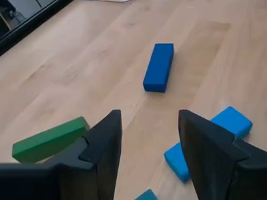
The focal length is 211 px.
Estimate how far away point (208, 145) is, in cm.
7.2
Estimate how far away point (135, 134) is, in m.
0.210
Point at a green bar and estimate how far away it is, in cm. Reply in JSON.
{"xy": [49, 140], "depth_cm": 20.0}
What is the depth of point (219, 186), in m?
0.065
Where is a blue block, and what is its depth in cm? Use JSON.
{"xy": [232, 122], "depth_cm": 17.9}
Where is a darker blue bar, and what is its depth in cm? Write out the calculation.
Position in the image: (159, 67)
Edge pixels: (148, 64), (169, 70)
Span in the image = √((169 - 148)² + (70 - 64)²) = 22 px
Real span ≈ 2.7 cm
Depth = focal length · real span / span in the image = 211 · 2.7 / 22 = 25.9 cm
